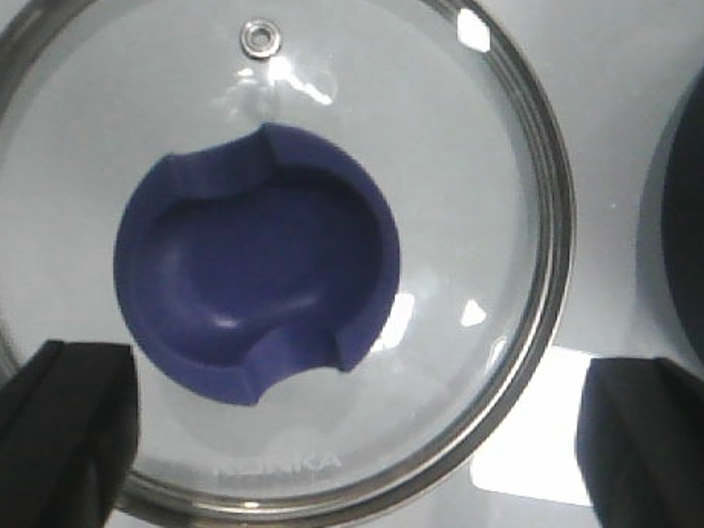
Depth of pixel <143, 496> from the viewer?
8.9 inches
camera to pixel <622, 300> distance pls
9.2 inches
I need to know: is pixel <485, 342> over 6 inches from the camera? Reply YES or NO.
YES
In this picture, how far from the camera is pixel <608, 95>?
8.8 inches
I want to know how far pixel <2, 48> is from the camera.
8.2 inches
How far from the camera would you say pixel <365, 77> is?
8.6 inches
